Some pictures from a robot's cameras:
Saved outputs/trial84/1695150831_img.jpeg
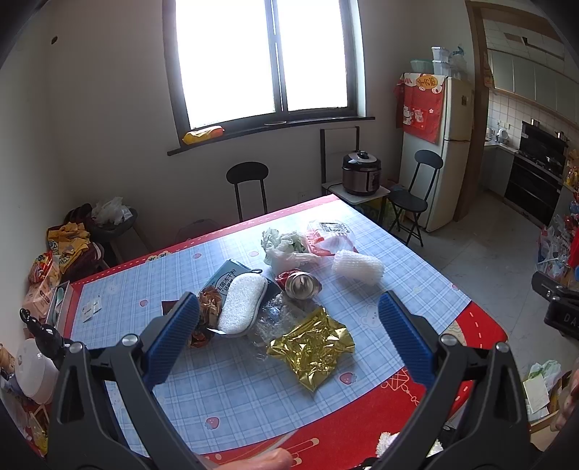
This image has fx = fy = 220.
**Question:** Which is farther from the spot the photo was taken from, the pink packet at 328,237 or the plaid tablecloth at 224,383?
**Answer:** the pink packet

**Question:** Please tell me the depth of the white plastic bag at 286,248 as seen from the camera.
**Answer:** about 52.8 cm

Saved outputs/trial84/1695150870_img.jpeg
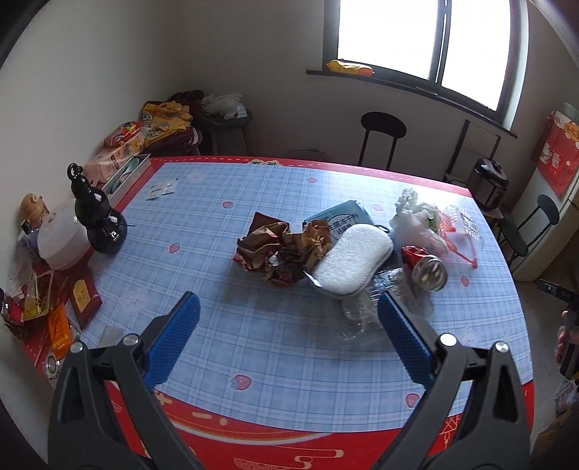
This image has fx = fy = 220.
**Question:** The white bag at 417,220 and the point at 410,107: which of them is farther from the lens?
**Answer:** the point at 410,107

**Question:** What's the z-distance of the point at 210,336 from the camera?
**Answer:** about 30.2 cm

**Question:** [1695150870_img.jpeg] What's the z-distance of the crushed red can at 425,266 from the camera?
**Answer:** about 28.7 cm

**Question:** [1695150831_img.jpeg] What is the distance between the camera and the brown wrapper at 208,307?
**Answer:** about 40.1 cm

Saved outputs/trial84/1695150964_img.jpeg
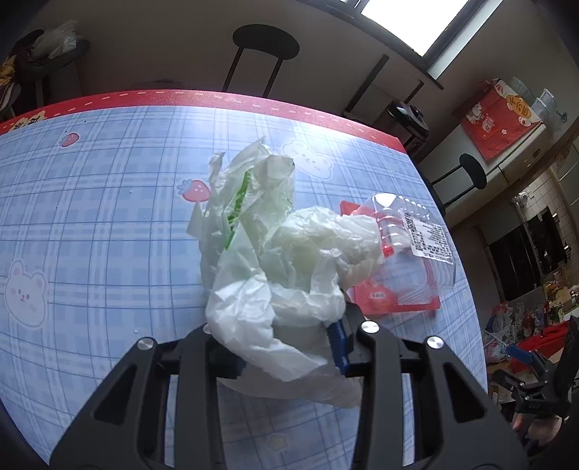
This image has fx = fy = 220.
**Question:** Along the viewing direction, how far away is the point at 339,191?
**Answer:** about 24.7 cm

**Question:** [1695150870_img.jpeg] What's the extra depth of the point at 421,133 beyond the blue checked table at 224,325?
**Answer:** about 80.6 cm

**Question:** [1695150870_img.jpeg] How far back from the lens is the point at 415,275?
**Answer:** about 29.5 cm

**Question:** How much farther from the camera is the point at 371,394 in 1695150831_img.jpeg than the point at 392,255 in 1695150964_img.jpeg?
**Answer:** 12.0 cm

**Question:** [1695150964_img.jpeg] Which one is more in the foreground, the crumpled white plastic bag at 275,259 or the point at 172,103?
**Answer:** the crumpled white plastic bag at 275,259

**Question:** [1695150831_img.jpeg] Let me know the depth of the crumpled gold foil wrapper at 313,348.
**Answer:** about 36.7 cm

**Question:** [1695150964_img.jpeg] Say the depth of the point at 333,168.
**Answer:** about 26.5 cm

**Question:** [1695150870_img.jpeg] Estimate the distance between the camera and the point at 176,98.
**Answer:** about 94.0 cm

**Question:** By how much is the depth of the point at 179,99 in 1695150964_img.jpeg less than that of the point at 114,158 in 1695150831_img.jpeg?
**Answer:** 74.6 cm

